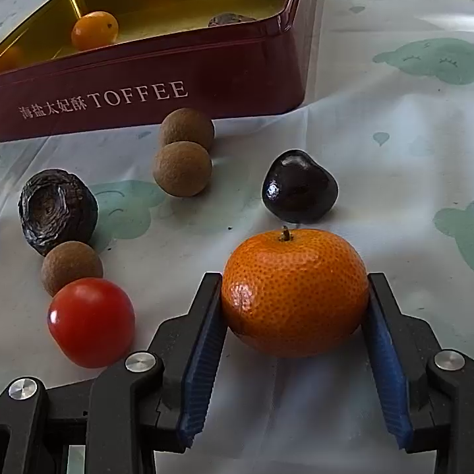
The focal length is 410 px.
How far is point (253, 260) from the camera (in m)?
0.10
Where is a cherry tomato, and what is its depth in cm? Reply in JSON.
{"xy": [91, 322], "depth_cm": 11.1}
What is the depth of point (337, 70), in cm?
22.1
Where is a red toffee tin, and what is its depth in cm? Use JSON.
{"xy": [139, 99], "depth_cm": 20.2}
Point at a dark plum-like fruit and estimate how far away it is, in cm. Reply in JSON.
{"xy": [298, 186], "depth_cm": 14.4}
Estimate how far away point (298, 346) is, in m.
0.10
